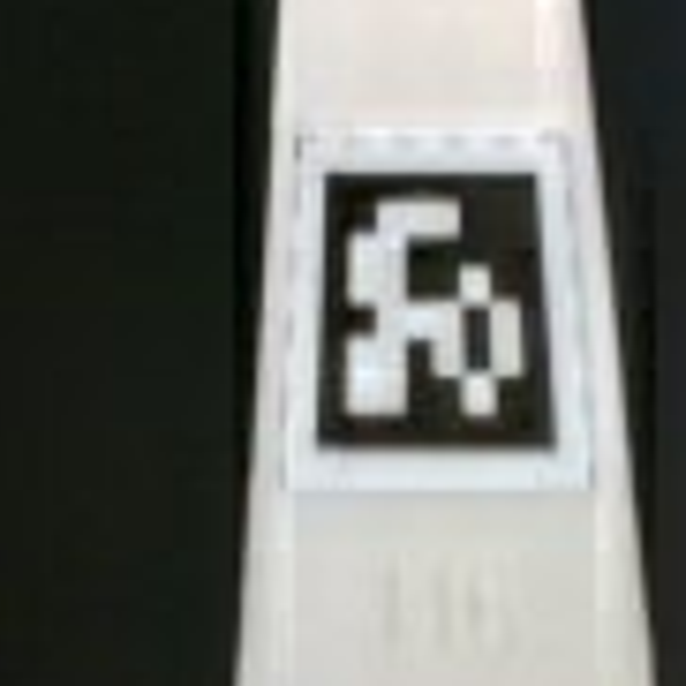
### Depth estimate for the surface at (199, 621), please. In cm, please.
22.0 cm.

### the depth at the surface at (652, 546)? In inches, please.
9.4 in.

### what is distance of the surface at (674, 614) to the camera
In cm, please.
23.5 cm.

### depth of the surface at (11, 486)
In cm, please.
22.5 cm.

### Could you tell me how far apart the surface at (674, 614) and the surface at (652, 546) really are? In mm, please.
9 mm.

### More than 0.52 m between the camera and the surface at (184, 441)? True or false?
False.

